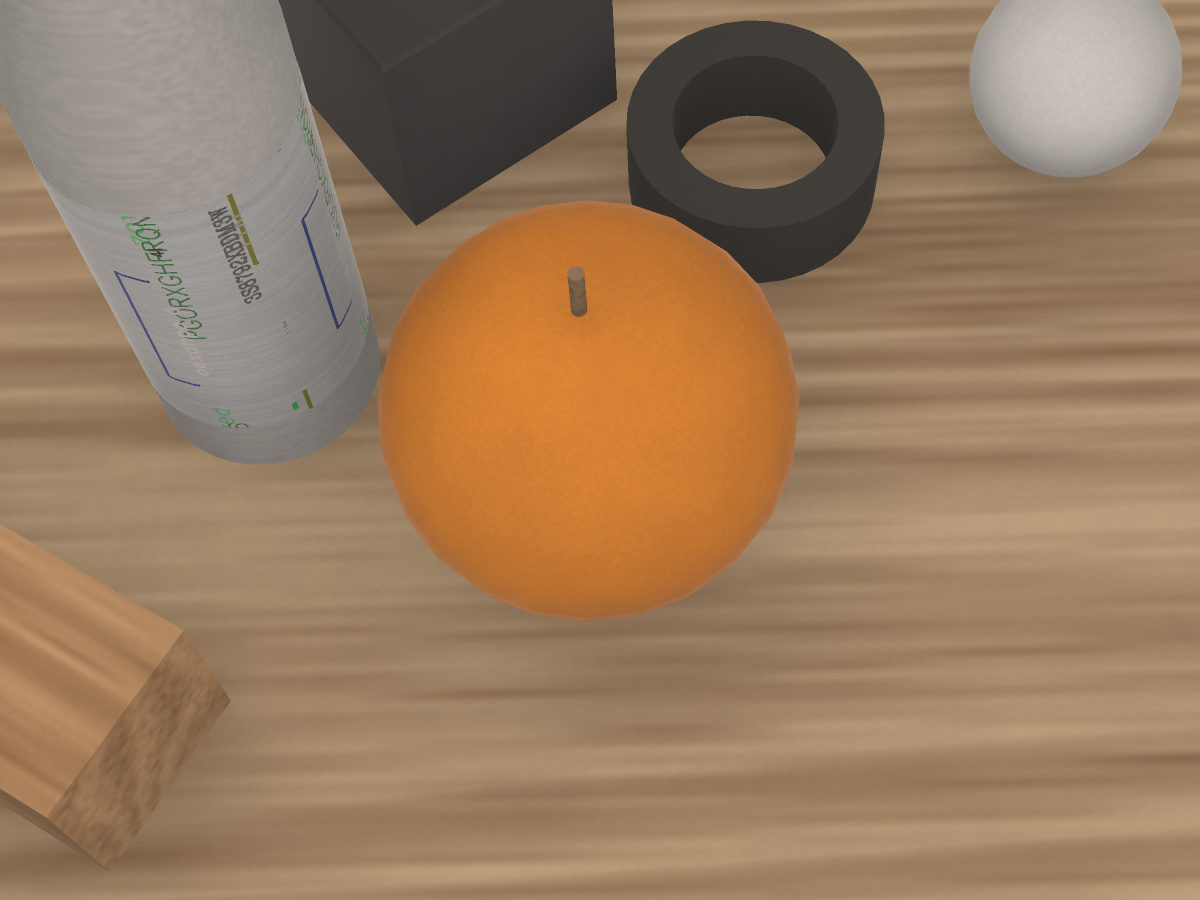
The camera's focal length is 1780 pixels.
> Give the depth of the surface at x=438, y=514 relative to the camera.
11.0 in.
> Which is more close to camera, the surface at x=788, y=250 or the surface at x=593, y=277?
The surface at x=593, y=277.
> Between the surface at x=586, y=447 and the surface at x=1072, y=250, what's closest to the camera?
The surface at x=586, y=447.
